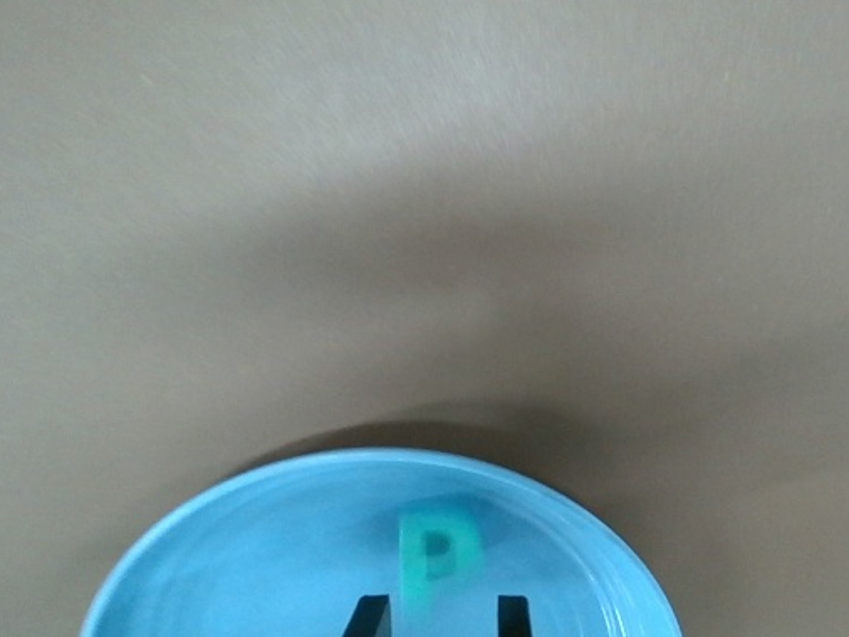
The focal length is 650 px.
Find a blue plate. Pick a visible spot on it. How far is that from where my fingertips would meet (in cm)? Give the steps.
Where the fingertips would meet: pixel (442, 633), depth ≈ 16.4 cm
Blue plate: pixel (240, 589), depth ≈ 21.5 cm
Forward = object depth - fingertip depth = 21.5 - 16.4 = 5.1 cm
Right of the fingertips ≈ -7.0 cm
Down from the fingertips ≈ 0.5 cm
Distance = sqrt(forward^2 + right^2 + down^2) = sqrt(5.1^2 + (-7.0)^2 + 0.5^2) = 8.7 cm
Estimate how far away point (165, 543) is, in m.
0.19
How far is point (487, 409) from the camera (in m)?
0.21
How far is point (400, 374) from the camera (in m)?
0.20
